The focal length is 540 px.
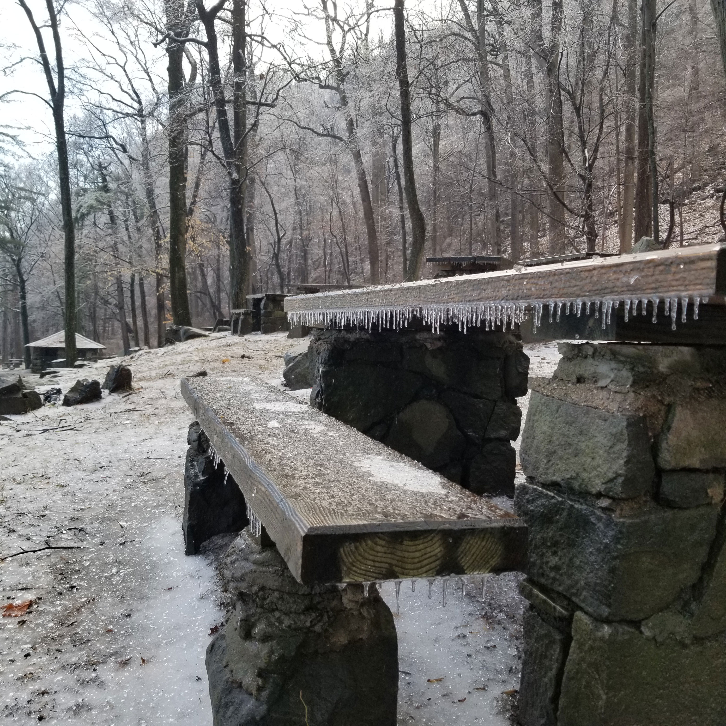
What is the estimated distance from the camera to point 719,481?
55.1 inches

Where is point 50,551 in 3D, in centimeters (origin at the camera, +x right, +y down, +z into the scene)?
(-169, 102, 290)

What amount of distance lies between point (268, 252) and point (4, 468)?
2406 centimetres

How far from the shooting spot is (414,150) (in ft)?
63.9

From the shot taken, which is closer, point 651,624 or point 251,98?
point 651,624

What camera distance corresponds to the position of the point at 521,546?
1.17 m

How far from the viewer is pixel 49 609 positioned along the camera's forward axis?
2367mm

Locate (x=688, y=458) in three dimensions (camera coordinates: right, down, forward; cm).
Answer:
(80, 24, 133)

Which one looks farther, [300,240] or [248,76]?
[300,240]

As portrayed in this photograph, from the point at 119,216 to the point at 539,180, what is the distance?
17636 millimetres

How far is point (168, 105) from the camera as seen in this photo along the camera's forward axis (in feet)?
39.2

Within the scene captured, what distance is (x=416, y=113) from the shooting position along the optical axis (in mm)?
9992

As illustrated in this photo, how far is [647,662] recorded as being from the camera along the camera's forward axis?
138 centimetres

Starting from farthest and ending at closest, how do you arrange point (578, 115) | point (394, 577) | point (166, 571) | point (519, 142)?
point (519, 142), point (578, 115), point (166, 571), point (394, 577)

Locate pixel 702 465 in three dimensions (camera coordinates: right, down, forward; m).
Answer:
(0.86, 0.26, 1.35)

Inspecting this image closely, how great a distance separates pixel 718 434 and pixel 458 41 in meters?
11.2

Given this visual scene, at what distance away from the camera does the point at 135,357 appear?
10945mm

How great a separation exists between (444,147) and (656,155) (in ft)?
36.4

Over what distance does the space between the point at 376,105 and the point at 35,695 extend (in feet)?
39.0

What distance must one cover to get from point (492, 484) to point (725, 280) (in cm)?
255

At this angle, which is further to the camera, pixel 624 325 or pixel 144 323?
pixel 144 323

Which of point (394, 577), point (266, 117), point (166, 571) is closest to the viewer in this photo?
point (394, 577)

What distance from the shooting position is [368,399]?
126 inches
